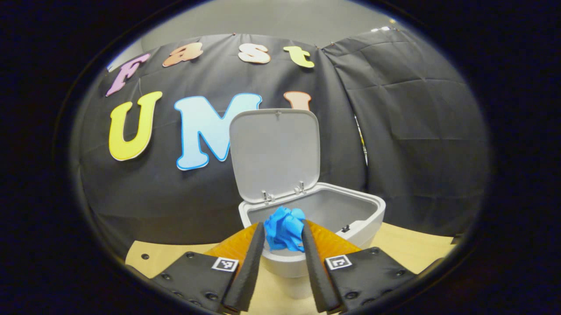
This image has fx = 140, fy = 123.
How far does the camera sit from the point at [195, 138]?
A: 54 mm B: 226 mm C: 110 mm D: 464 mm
D
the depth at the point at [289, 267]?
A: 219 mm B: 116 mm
B
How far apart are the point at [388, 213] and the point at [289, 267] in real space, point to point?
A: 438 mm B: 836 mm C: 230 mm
B
